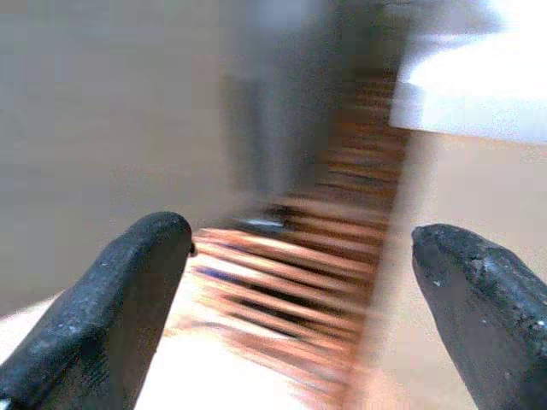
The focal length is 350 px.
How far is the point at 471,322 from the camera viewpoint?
72 millimetres

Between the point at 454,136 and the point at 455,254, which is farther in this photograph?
the point at 454,136

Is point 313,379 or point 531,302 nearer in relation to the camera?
point 531,302

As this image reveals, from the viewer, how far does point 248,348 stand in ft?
2.908

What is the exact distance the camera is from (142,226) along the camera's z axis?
84 millimetres

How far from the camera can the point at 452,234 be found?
0.084 metres

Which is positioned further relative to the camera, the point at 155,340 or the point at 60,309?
the point at 155,340

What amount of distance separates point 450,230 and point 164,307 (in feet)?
0.244

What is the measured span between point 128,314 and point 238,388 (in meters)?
0.928

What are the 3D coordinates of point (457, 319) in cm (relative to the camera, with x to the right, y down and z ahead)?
(4.2, 2.7, 7.8)

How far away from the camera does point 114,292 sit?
0.205 feet

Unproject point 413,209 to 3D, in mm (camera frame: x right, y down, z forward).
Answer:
(136, 8, 335)

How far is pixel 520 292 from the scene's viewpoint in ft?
0.204

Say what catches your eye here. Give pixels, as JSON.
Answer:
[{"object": "rack", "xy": [300, 282]}]

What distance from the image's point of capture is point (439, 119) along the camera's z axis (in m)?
0.265

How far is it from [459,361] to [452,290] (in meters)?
0.016

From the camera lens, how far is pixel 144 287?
0.233ft
